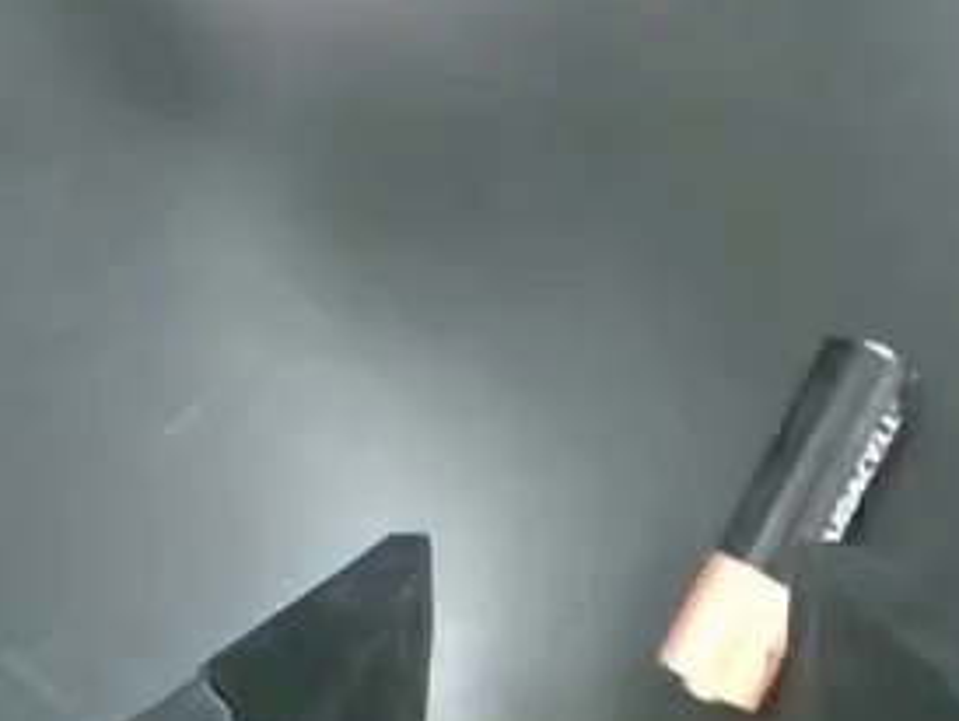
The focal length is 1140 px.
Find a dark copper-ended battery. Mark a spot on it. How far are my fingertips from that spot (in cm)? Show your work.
Where the fingertips would meet: at (615, 600), depth ≈ 11.0 cm
Dark copper-ended battery: at (722, 656), depth ≈ 14.3 cm
Forward = object depth − fingertip depth = 14.3 − 11.0 = 3.3 cm
Right of the fingertips ≈ 1.7 cm
Down from the fingertips ≈ 1.3 cm
Total distance = √(forward² + right² + down²) = √(3.3² + 1.7² + 1.3²) = 3.9 cm
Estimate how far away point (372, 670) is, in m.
0.079
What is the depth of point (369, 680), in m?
0.078
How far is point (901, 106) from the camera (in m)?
0.169
